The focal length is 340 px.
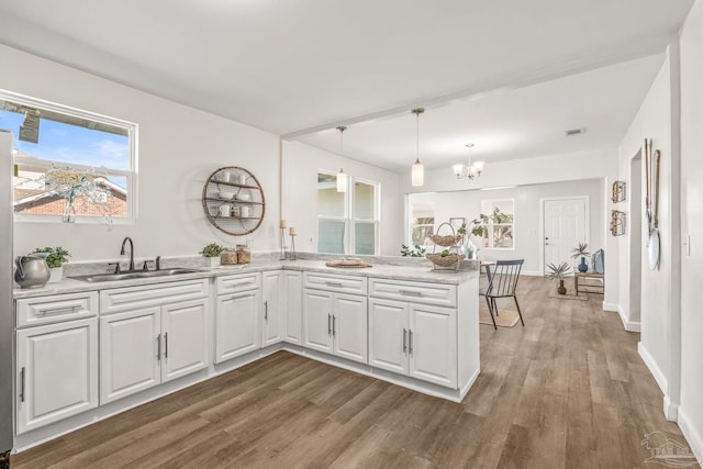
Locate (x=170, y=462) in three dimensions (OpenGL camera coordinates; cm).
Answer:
(-98, -123, -186)

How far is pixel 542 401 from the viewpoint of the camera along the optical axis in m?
2.49

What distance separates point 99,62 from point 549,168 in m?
6.04

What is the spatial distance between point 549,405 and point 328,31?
296 centimetres

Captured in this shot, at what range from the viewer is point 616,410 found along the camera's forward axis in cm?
236

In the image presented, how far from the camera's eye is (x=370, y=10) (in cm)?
200

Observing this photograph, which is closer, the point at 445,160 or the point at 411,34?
the point at 411,34

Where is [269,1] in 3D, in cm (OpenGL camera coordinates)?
(-46, 131, -192)

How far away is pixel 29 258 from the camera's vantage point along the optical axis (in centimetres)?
210

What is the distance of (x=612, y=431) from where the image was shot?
212 centimetres

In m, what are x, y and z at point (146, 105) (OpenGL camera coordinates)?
(-1.86, 1.16, -3.11)

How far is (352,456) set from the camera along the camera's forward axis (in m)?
1.92

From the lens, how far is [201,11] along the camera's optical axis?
2.01 m

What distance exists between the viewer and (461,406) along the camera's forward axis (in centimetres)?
244

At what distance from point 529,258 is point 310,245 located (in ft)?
22.3

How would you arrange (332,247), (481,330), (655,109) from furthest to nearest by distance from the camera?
(332,247), (481,330), (655,109)

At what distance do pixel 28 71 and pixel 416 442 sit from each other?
11.9 ft

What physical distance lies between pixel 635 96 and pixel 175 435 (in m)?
4.68

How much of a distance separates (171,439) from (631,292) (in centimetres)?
498

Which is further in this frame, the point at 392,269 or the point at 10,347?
the point at 392,269

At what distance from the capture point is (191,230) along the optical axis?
348 centimetres

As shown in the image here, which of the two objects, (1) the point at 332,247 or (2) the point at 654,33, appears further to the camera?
(1) the point at 332,247

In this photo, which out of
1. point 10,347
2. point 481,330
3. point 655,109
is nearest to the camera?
point 10,347
